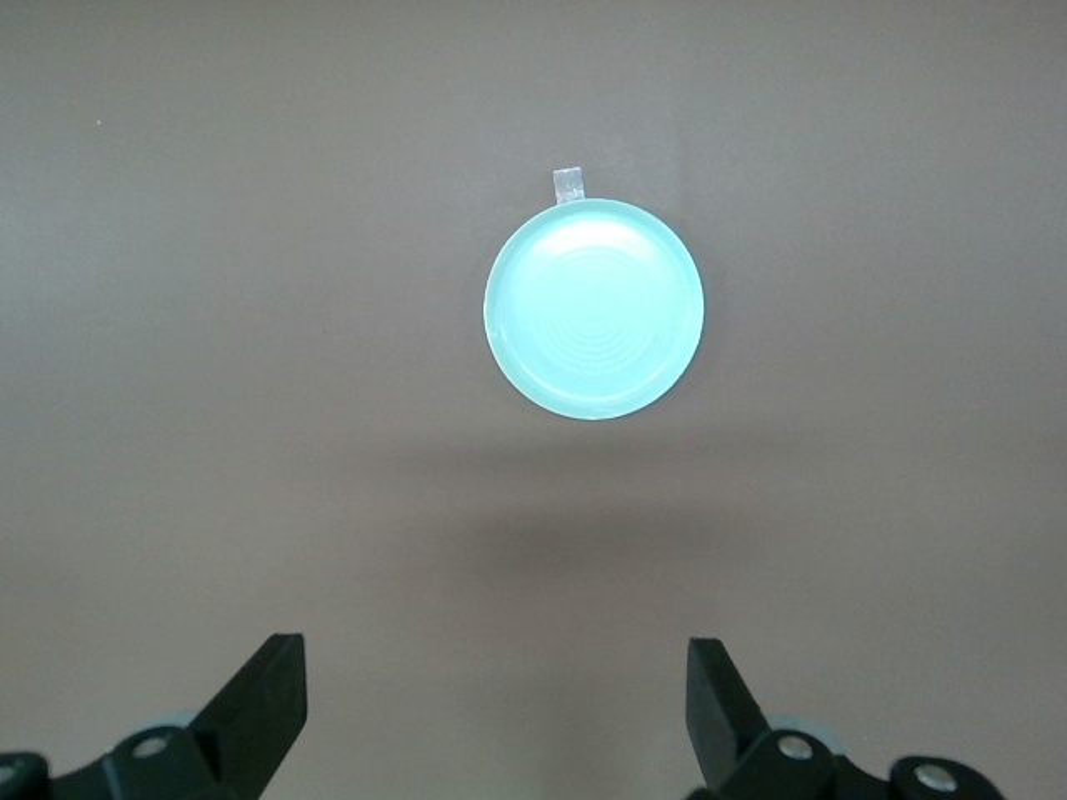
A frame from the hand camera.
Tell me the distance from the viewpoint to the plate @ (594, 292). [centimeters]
55.0

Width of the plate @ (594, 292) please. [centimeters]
18.6

